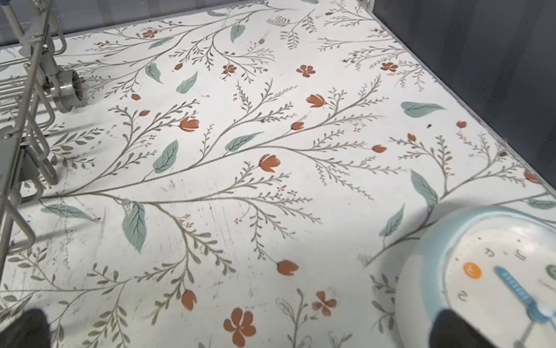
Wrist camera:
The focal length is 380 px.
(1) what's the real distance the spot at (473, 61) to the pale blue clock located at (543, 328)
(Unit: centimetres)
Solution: Somewhere around 24.0 centimetres.
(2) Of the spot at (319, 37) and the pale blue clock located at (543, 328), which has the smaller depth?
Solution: The closer one is the pale blue clock located at (543, 328).
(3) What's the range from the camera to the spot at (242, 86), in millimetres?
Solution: The spot at (242, 86) sits about 330 millimetres away.
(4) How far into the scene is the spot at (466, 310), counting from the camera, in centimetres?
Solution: Maybe 19.0 centimetres.
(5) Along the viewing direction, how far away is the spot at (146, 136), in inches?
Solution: I'd say 11.5 inches.
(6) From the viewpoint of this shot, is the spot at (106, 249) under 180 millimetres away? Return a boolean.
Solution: false
